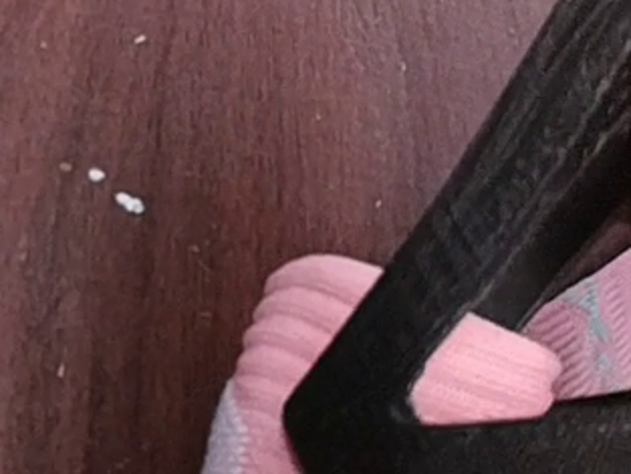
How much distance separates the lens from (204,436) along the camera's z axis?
10.3 cm

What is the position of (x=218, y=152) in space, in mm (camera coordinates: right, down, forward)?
(-17, -15, 120)

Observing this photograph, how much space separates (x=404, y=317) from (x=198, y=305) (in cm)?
4.7

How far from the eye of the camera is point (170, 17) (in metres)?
0.12

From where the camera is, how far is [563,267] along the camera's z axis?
0.277 ft

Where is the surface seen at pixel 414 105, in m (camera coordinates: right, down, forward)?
(0.022, -0.029, 0.150)

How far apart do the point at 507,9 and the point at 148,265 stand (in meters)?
0.13

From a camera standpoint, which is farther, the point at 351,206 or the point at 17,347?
the point at 351,206

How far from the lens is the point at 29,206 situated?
0.325 feet

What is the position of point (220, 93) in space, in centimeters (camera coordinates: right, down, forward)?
(-1.7, -2.6, 12.4)

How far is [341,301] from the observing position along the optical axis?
0.09 m

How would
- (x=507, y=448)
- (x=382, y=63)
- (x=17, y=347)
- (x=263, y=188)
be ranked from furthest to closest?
(x=382, y=63) > (x=263, y=188) > (x=17, y=347) > (x=507, y=448)

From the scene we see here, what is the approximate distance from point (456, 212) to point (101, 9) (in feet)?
0.27

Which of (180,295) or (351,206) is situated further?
(351,206)

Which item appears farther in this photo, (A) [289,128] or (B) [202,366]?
(A) [289,128]

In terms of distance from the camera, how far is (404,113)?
14.8 centimetres

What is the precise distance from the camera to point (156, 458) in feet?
0.32

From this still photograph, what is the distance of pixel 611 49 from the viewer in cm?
5.9

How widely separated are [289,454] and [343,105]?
0.08 metres

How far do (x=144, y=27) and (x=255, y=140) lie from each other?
3.0cm

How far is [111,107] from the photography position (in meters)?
0.11

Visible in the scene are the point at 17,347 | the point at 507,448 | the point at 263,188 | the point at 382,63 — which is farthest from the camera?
the point at 382,63
